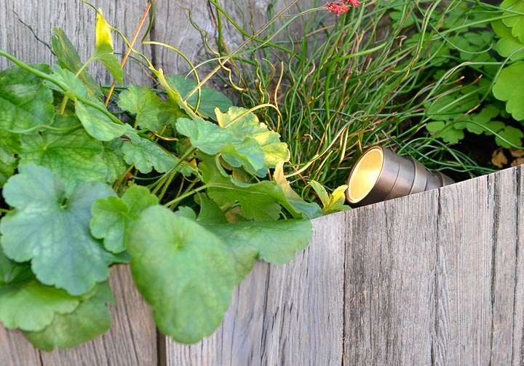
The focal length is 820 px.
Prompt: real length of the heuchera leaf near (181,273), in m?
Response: Maybe 0.097 meters.

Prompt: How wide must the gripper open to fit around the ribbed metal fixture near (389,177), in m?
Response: Best guess: 0.050 meters.

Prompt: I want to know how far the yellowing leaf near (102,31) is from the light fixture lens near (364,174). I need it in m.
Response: I'd say 0.313 meters.

